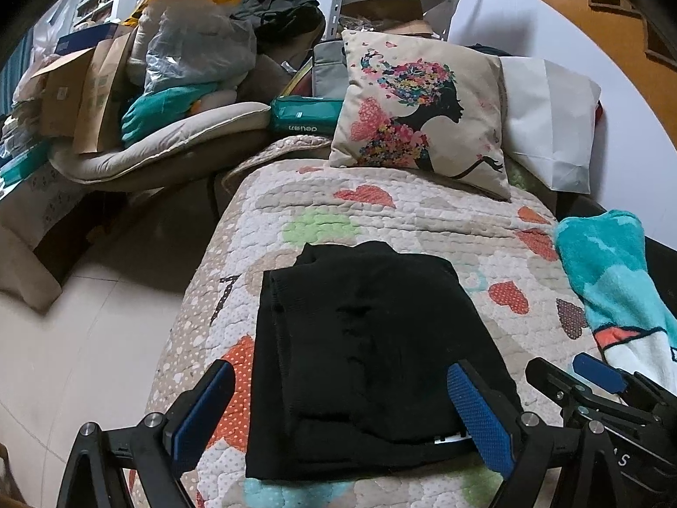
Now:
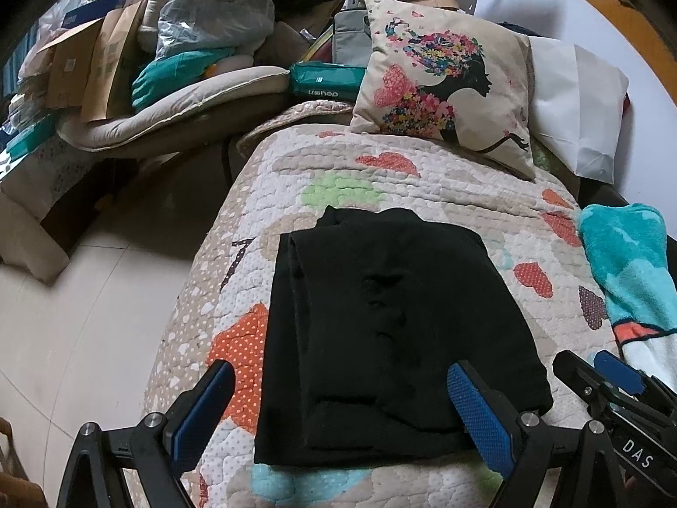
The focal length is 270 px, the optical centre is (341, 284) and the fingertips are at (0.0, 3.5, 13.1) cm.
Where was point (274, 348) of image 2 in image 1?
[260, 375]
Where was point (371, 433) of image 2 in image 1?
[349, 447]
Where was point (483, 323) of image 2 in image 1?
[449, 345]
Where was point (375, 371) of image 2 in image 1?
[349, 392]
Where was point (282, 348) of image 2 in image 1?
[267, 375]
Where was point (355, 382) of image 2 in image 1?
[331, 403]
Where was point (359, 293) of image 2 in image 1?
[333, 324]
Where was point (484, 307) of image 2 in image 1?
[450, 330]
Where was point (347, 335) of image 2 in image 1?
[323, 361]
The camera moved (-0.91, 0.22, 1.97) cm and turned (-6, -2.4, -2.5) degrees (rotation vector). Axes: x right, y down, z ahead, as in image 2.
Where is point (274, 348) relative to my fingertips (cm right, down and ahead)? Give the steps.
Match in image 1: (260, 375)
Lens distortion: small
With the camera's turn undone = (260, 375) rotated by (6, 2.4, 2.5) degrees = (271, 340)
Parallax in y = 340 − 348 = -8 px, too small to triangulate
Depth by eye ≈ 15.8 cm
Right of the camera ≈ -4.1 cm
Down from the camera ≈ 3.9 cm
Offset = (right, down, depth) − fingertips = (-4.1, 3.9, 15.8) − (0.0, 3.5, 13.1) = (-4.1, 0.4, 2.7) cm
Would the fingertips close on that exact spot? no
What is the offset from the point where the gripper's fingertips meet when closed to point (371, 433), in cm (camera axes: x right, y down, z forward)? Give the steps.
Match in image 1: (349, 447)
Lens distortion: too large to triangulate
Depth by eye ≈ 11.9 cm
Right of the camera ≈ 1.5 cm
Down from the camera ≈ 7.4 cm
Offset = (right, down, depth) − fingertips = (1.5, 7.4, 11.9) − (0.0, 3.5, 13.1) = (1.5, 3.9, -1.2) cm
Would the fingertips close on that exact spot? no
